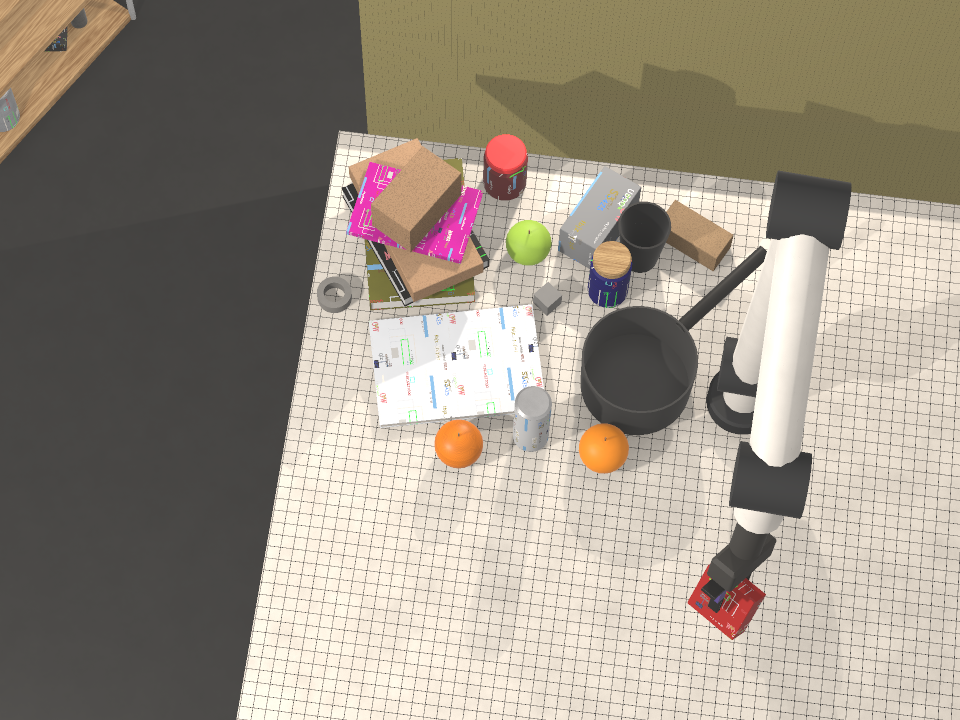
What's the range from the camera to the book seen at (453, 364)?
Answer: The scene depth at the book seen at (453, 364) is 3.52 m.
What's the range from the camera to the cup?
Answer: The scene depth at the cup is 3.60 m.
What's the range from the camera to the cube seen at (547, 298)?
Answer: The scene depth at the cube seen at (547, 298) is 3.55 m.
What's the range from the camera to the jar seen at (609, 274)?
Answer: The scene depth at the jar seen at (609, 274) is 3.47 m.
The book seen at (453, 364) — real length?
Answer: The actual length of the book seen at (453, 364) is close to 0.25 m.
What's the grasp width for the jar seen at (609, 274)?
Answer: In reality, the jar seen at (609, 274) is 0.06 m wide.
Width of the cup please.
Answer: The cup is approximately 0.08 m in width.
